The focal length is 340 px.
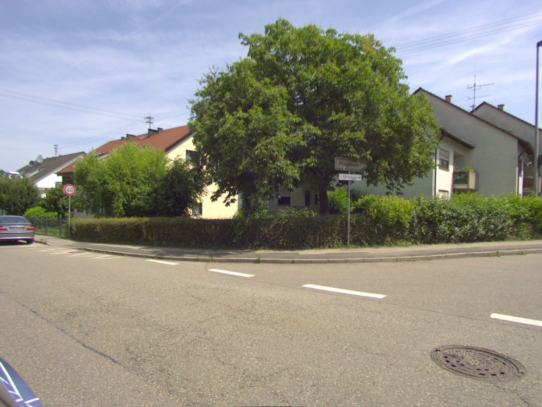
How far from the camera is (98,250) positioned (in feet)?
43.8

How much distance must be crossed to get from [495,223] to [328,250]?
701cm

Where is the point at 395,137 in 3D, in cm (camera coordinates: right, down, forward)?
(444, -228, 1203)

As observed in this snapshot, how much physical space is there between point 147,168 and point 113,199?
4.21m

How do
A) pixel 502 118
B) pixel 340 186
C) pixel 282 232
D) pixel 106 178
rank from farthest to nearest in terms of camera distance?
1. pixel 502 118
2. pixel 106 178
3. pixel 340 186
4. pixel 282 232

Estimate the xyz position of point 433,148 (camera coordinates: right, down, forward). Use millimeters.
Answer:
(6669, -2215, 13872)

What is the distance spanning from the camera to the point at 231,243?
12.3 metres

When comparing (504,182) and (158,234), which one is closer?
(158,234)

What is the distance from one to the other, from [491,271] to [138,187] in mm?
24533

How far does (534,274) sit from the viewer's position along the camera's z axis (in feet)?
24.5

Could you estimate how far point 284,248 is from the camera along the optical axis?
11.8 metres

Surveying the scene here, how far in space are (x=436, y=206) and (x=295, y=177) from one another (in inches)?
221

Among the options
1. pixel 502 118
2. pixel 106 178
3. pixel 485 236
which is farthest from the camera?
pixel 502 118

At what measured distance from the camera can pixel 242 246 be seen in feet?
40.0

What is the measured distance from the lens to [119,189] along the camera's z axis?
25465 mm

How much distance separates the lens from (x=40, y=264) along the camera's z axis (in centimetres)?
1002

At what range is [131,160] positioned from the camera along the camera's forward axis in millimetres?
26528

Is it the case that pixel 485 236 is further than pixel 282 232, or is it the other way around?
pixel 485 236

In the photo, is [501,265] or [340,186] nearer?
[501,265]

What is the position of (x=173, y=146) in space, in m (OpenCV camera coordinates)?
(-9.54, -5.46, 33.29)

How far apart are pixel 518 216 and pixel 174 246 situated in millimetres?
13786

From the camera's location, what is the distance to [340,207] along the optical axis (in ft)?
67.8

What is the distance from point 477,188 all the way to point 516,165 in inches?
117
